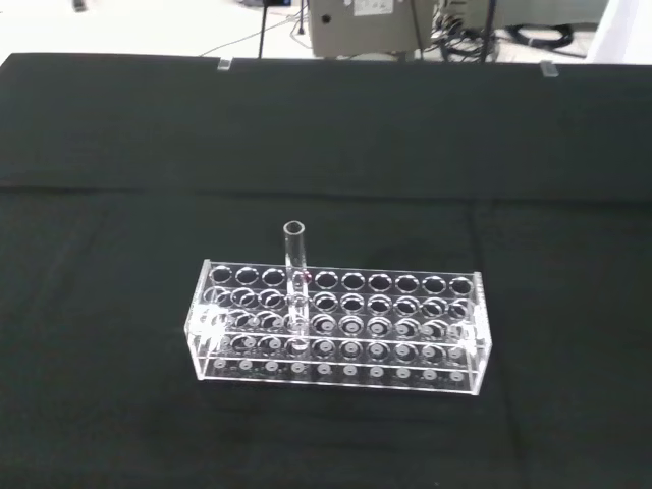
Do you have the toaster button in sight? no
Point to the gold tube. This image doesn't seem to have a gold tube in it.
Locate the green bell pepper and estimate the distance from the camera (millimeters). I can't see the green bell pepper here.
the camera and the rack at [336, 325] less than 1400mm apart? yes
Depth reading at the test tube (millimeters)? 513mm
